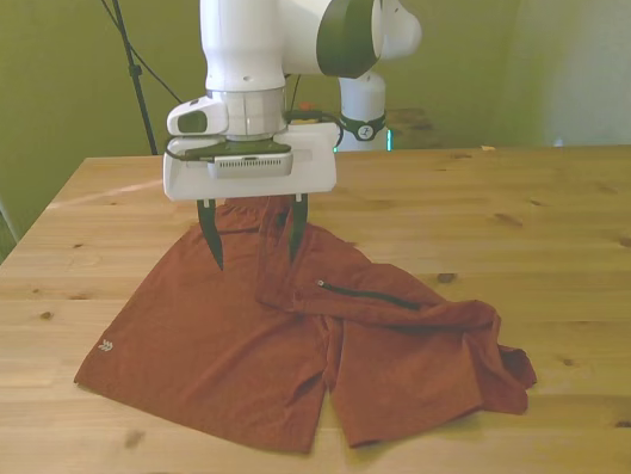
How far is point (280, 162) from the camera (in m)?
0.532
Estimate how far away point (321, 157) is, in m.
0.534
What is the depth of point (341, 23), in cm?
49.0
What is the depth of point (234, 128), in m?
0.490
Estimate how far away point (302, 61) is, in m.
0.532
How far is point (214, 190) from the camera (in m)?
0.537
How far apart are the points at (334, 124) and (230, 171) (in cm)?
13.0
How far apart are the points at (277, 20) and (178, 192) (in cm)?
21.8
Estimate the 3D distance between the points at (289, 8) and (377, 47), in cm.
10.7
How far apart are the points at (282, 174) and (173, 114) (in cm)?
13.7
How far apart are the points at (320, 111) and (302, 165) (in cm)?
6.4
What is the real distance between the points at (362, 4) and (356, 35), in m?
0.033
